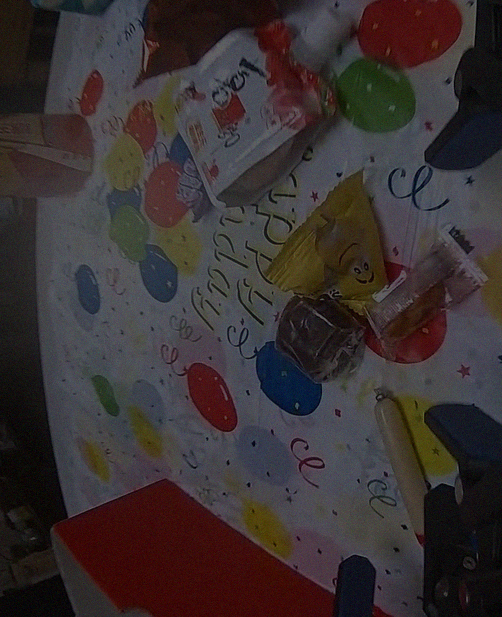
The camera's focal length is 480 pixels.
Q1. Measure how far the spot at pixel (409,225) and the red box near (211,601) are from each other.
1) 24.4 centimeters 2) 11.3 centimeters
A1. 1) 24.4 centimeters

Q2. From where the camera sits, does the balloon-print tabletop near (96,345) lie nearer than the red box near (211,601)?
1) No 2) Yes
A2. 1) No

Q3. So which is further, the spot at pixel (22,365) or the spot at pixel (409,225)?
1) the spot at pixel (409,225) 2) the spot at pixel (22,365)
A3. 2) the spot at pixel (22,365)

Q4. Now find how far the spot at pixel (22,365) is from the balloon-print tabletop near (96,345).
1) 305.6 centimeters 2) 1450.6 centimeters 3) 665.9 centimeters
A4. 1) 305.6 centimeters

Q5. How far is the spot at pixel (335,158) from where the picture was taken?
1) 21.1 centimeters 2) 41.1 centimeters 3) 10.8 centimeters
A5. 1) 21.1 centimeters

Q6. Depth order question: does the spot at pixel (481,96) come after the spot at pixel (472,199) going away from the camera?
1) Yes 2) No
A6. 2) No

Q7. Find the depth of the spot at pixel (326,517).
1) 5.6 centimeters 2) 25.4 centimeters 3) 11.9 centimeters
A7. 2) 25.4 centimeters

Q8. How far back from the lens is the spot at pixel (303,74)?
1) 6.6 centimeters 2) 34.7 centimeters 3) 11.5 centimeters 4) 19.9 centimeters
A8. 4) 19.9 centimeters

